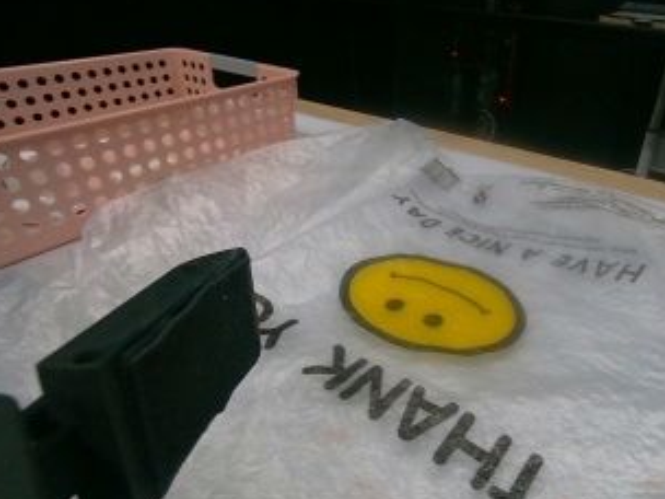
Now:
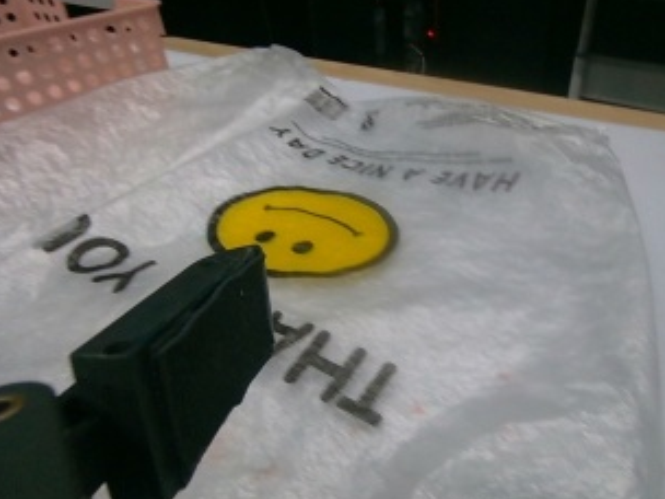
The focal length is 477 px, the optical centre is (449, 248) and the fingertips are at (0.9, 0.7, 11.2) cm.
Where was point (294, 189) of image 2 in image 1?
[416, 258]
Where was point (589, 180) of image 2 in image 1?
out of view
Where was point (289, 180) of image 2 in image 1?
[411, 248]
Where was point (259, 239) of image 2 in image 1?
[389, 307]
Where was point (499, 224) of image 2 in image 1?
[627, 316]
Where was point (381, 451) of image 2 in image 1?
out of view
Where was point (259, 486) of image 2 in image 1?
out of view
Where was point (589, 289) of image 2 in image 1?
out of view
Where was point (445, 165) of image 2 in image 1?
[564, 248]
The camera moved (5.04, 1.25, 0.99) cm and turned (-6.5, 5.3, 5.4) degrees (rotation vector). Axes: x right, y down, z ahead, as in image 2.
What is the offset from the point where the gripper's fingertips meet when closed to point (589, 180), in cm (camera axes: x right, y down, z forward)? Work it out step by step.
In image 1: out of view, so can't triangulate
Depth by eye ~ 28.5 cm
Right of the camera = (x - centre x) * depth / focal length = (589 - 449) * 28.5 / 477 = 8.4 cm
Down from the camera = (y - centre y) * depth / focal length = (180 - 248) * 28.5 / 477 = -4.1 cm
Offset = (right, down, depth) - fingertips = (8.4, -4.1, 28.5) - (0.9, 0.7, 11.2) = (7.5, -4.8, 17.3) cm
Is that point where the fingertips would close? no
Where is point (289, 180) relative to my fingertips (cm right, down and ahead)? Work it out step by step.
In image 1: (411, 248)
Lens distortion: small
Corrected for the turn = (411, 248) rotated by (6.5, -5.3, -5.4) degrees = (363, 199)
Shift in x = 363 - 289 = 74 px
Pixels from centre = 363 - 449 = -86 px
Depth = (focal length * move right - pixels from centre * move ahead) / shift = (477 * 5.04 - (-86) * 0.99) / 74 = (2404.08 - (-85.14)) / 74 = 2489.22 / 74 = 33.6 cm
Right of the camera = (x - centre x) * depth / focal length = (289 - 449) * 33.6 / 477 = -11.3 cm
Down from the camera = (y - centre y) * depth / focal length = (180 - 248) * 33.6 / 477 = -4.8 cm
Offset = (right, down, depth) - fingertips = (-11.3, -4.8, 33.6) - (0.9, 0.7, 11.2) = (-12.2, -5.5, 22.4) cm
Is that point where the fingertips would close? no
